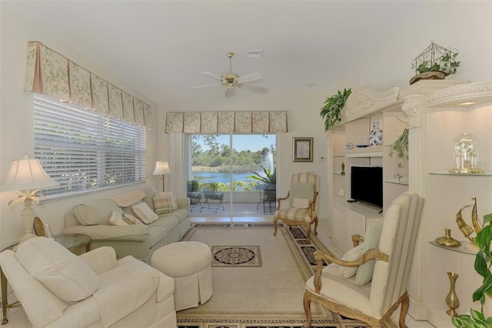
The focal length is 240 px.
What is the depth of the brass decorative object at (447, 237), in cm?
200.4
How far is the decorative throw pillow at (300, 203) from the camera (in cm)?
506.2
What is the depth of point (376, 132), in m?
3.238
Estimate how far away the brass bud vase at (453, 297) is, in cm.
201.8
